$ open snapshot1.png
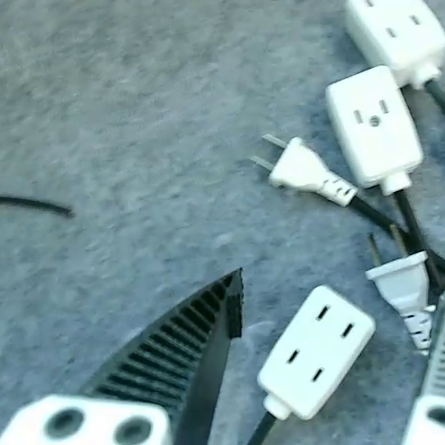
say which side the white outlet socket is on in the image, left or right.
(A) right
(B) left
(A) right

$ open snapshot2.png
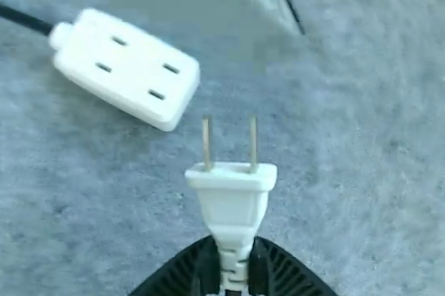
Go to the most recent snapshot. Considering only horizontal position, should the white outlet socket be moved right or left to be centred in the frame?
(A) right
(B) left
(A) right

